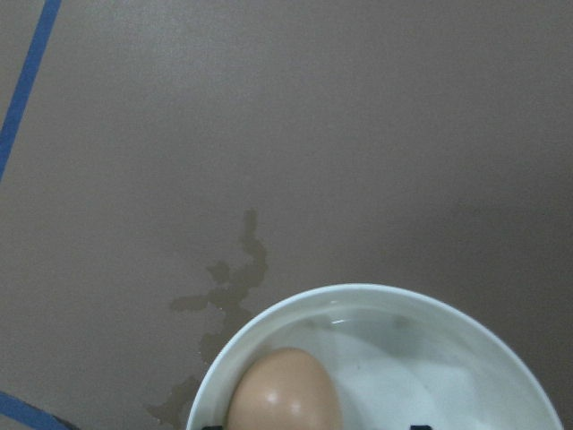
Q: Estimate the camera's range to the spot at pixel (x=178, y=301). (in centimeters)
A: 19.5
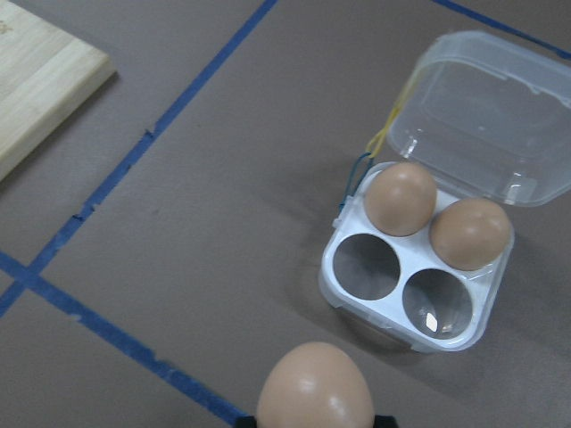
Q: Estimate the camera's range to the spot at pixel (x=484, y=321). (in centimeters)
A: 24.6
